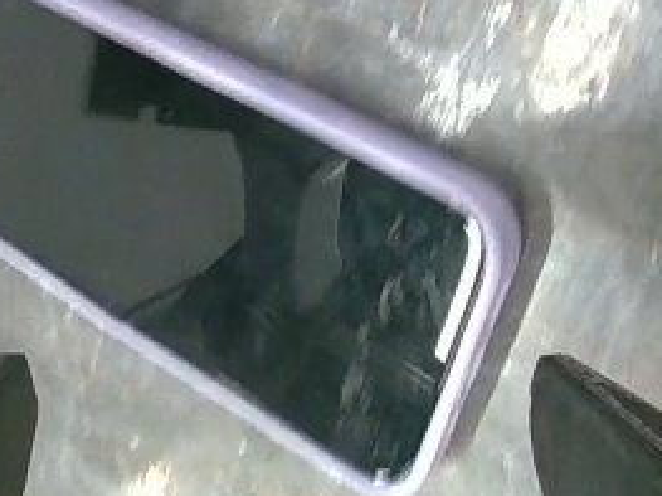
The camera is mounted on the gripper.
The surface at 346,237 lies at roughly 20 centimeters from the camera.
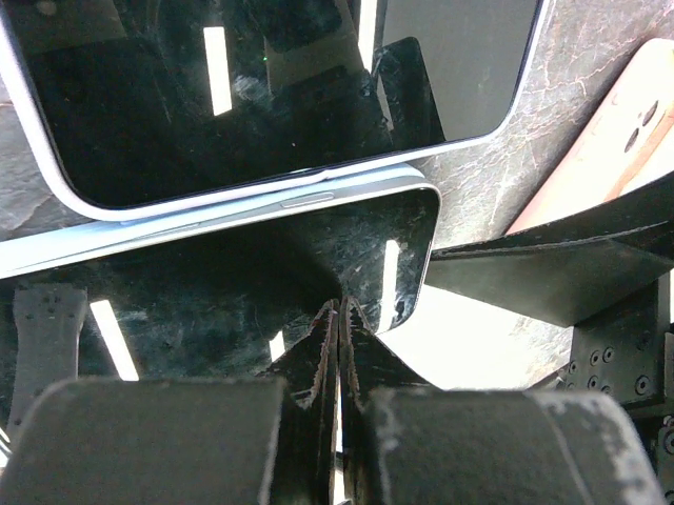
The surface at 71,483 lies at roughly 3 centimeters from the camera.
